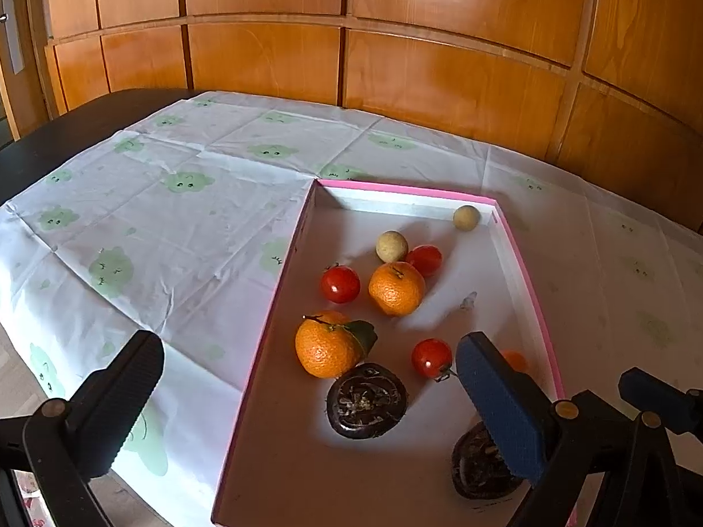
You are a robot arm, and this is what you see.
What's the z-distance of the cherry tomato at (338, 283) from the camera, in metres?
Its depth is about 0.243 m.
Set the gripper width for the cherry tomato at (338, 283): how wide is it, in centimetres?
I'd say 2.8 cm.
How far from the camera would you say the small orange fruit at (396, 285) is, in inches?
Estimated at 8.9 in.
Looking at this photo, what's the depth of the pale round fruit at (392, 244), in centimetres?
Maybe 27.4 cm.
